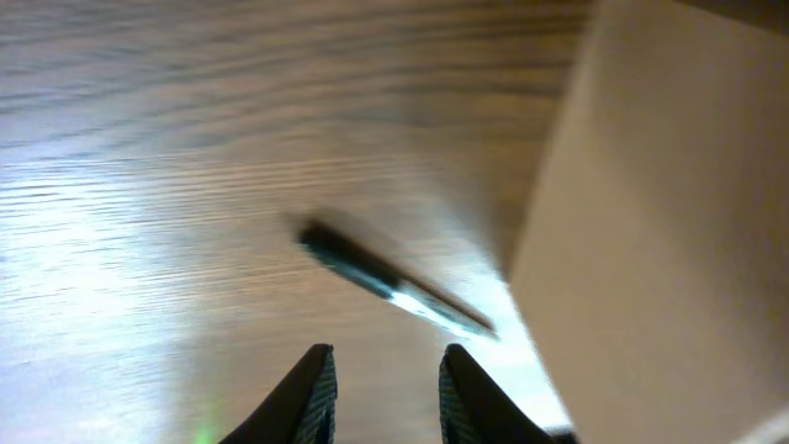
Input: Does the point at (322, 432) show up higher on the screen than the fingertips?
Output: no
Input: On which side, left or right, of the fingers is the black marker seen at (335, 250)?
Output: left
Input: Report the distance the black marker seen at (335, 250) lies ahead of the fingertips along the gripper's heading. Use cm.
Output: 7
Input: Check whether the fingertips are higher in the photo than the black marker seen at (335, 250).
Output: no
